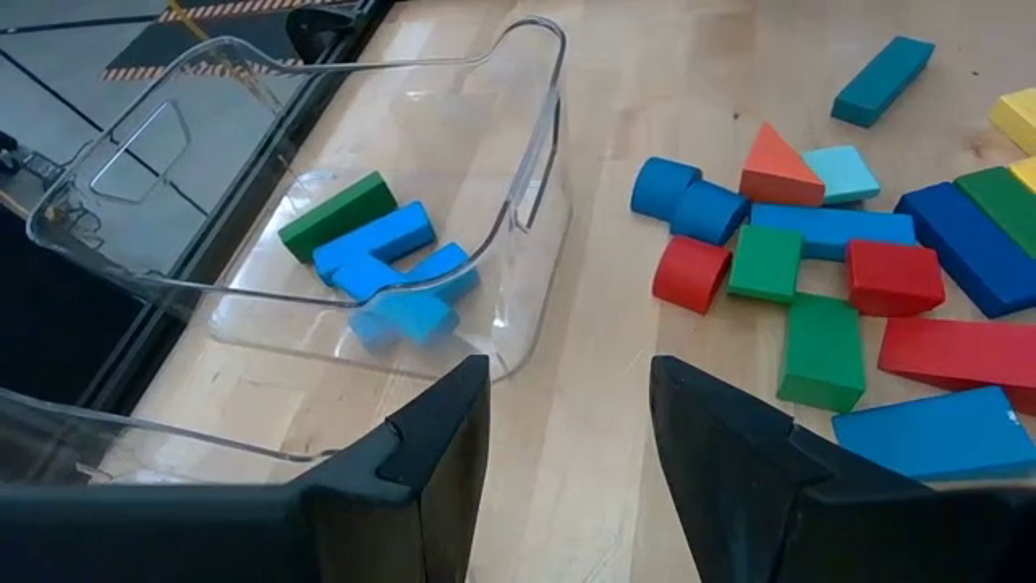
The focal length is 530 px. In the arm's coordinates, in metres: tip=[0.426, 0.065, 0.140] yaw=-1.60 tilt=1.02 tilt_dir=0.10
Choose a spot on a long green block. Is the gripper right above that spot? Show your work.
Long green block: pixel (821, 374)
Where the gripper would land: (613, 544)
Error right in the picture: about 0.092 m
Error up in the picture: about 0.056 m
Picture right, in the arm's axes = (cos(yaw), sin(yaw)) = (cos(-1.60), sin(-1.60)) = (-0.029, -1.000)
Picture up, in the arm's axes = (-sin(yaw), cos(yaw)) = (1.000, -0.029)
Move = error right * picture right + error up * picture up = 0.092 * (-0.029, -1.000) + 0.056 * (1.000, -0.029) = (0.053, -0.094) m
Target = tip + move = (0.426, 0.065) + (0.053, -0.094) = (0.479, -0.029) m
Distance to move = sqrt(0.053^2 + (-0.094)^2) = 0.108 m
Lined up (within 0.02 m)? 0.108 >= 0.02, so no
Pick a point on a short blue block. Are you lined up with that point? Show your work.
Short blue block: pixel (709, 212)
Where the gripper would land: (613, 544)
Error right in the picture: about 0.068 m
Error up in the picture: about 0.154 m
Picture right, in the arm's axes = (cos(yaw), sin(yaw)) = (cos(-1.60), sin(-1.60)) = (-0.029, -1.000)
Picture up, in the arm's axes = (-sin(yaw), cos(yaw)) = (1.000, -0.029)
Move = error right * picture right + error up * picture up = 0.068 * (-0.029, -1.000) + 0.154 * (1.000, -0.029) = (0.152, -0.072) m
Target = tip + move = (0.426, 0.065) + (0.152, -0.072) = (0.578, -0.007) m
Distance to move = sqrt(0.152^2 + (-0.072)^2) = 0.168 m
Lined up (within 0.02 m)? 0.168 >= 0.02, so no
